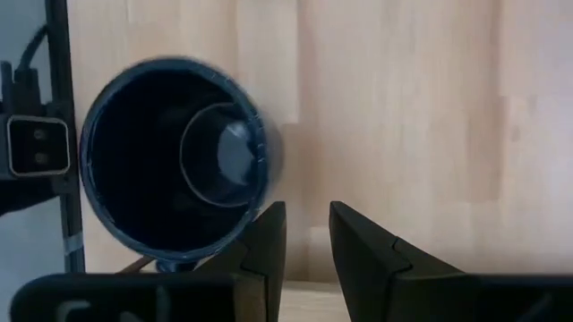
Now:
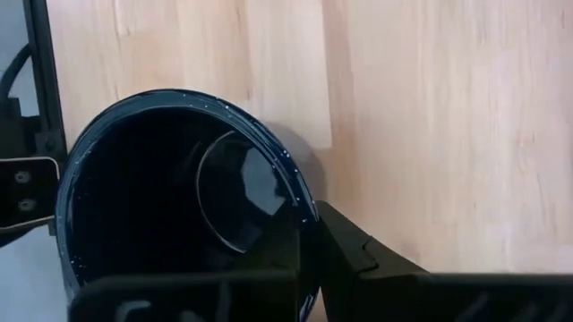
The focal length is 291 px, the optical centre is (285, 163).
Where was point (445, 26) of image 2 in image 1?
[386, 36]
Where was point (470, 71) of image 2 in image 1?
[403, 70]
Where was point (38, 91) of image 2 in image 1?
[53, 65]
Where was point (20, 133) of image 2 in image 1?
[37, 98]
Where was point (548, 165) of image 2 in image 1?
[454, 143]
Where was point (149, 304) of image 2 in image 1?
on the gripper
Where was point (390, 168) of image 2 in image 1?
[342, 141]
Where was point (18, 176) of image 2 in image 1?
[35, 133]
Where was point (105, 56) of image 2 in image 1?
[115, 40]
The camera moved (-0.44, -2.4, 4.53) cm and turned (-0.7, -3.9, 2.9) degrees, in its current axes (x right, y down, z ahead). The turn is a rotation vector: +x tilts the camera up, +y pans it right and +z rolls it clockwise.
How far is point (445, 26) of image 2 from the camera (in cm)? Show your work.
Same point in image 1: (386, 36)
Lens distortion: small
Corrected for the turn = (386, 36) rotated by (0.7, 3.9, -2.9) degrees = (402, 23)
Disparity in x = 402 - 445 = -43 px
Pixels from centre = 402 - 285 = 117 px
Depth = (focal length · move right - pixels from centre · move ahead) / disparity = (291 · (-0.44) - 117 · 4.53) / (-43) = (-128.04 - 530.01) / (-43) = -658.05 / (-43) = 15.3 cm
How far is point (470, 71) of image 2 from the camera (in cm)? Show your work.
Same point in image 1: (403, 70)
Lens distortion: small
Corrected for the turn = (403, 70) rotated by (0.7, 3.9, -2.9) degrees = (422, 57)
Disparity in x = 422 - 470 = -48 px
Pixels from centre = 422 - 285 = 137 px
Depth = (focal length · move right - pixels from centre · move ahead) / disparity = (291 · (-0.44) - 137 · 4.53) / (-48) = (-128.04 - 620.61) / (-48) = -748.65 / (-48) = 15.6 cm
